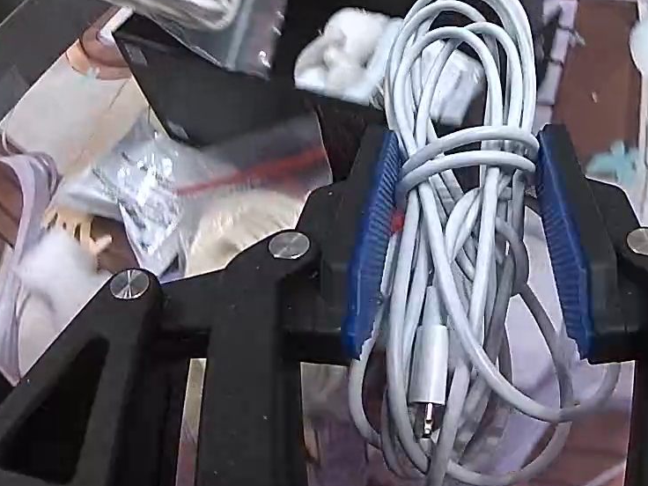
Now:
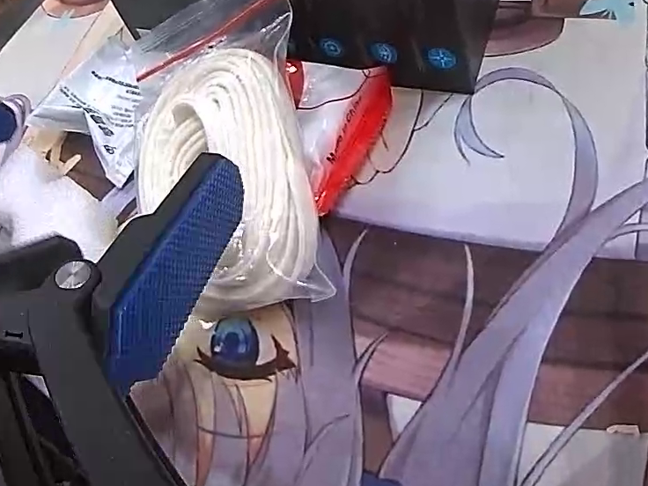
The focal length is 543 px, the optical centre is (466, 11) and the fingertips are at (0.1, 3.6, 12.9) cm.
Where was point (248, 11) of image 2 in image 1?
[292, 162]
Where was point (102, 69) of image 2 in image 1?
[132, 153]
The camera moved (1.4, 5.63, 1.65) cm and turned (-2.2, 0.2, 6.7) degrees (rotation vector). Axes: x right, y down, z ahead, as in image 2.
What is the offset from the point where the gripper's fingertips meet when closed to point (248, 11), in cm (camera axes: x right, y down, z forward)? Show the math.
In image 1: (292, 162)
Lens distortion: too large to triangulate
Estimated depth ≈ 17.2 cm
Right of the camera ≈ -7.3 cm
Down from the camera ≈ 0.0 cm
Offset = (right, down, depth) - fingertips = (-7.3, 0.0, 17.2) - (0.1, 3.6, 12.9) = (-7.4, -3.6, 4.3) cm
Between the fingers? no
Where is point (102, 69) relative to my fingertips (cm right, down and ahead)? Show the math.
In image 1: (132, 153)
Lens distortion: too large to triangulate
Estimated depth ≈ 22.4 cm
Right of the camera ≈ -18.1 cm
Down from the camera ≈ 2.9 cm
Offset = (right, down, depth) - fingertips = (-18.1, 2.9, 22.4) - (0.1, 3.6, 12.9) = (-18.2, -0.7, 9.5) cm
Between the fingers? no
